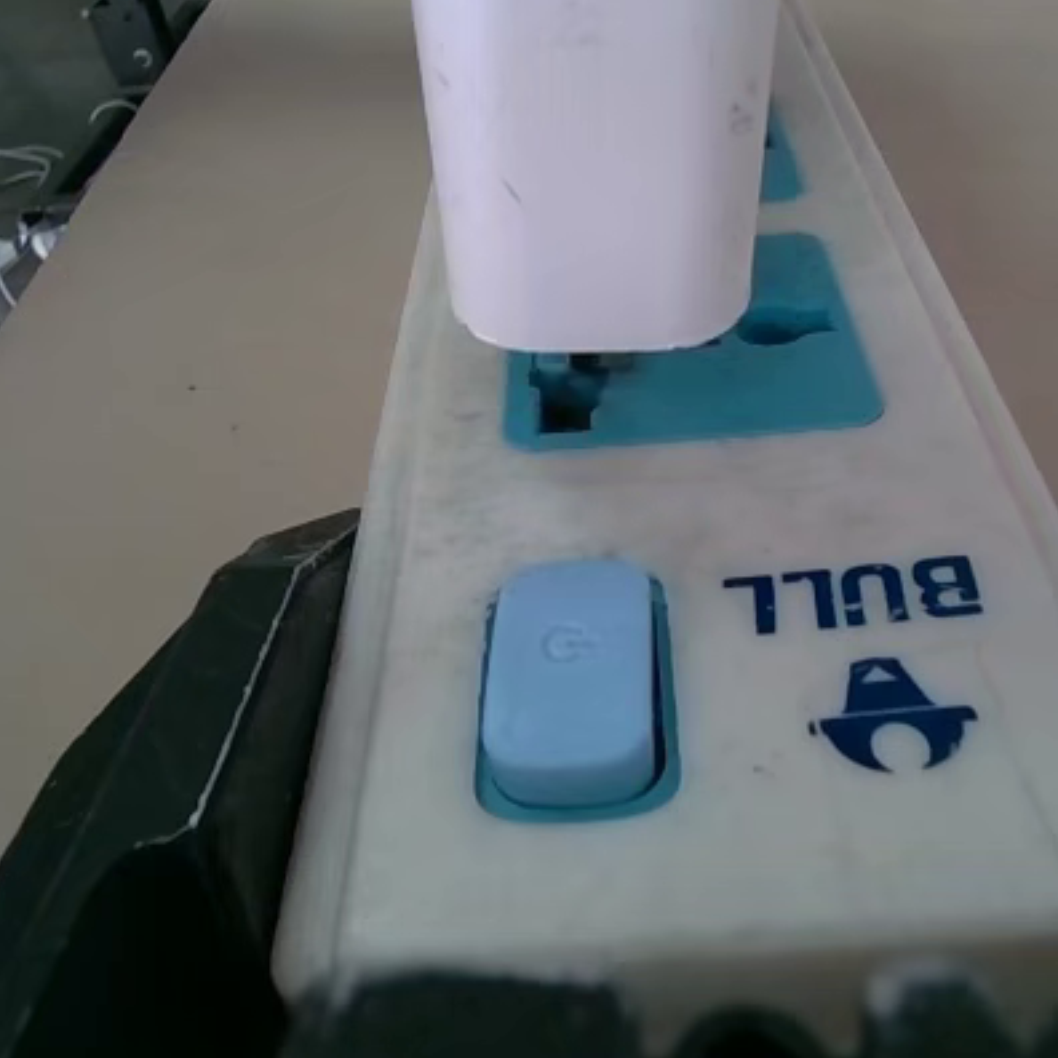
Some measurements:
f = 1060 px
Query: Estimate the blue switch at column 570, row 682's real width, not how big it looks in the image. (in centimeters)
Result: Close to 1.1 centimeters.
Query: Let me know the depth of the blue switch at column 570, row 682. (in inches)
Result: 2.7 inches or so.
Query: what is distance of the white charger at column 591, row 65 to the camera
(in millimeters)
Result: Estimated at 67 millimeters.
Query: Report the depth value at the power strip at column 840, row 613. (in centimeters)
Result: Roughly 7.5 centimeters.
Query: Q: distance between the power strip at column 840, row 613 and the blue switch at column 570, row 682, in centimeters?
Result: Approximately 2.0 centimeters.
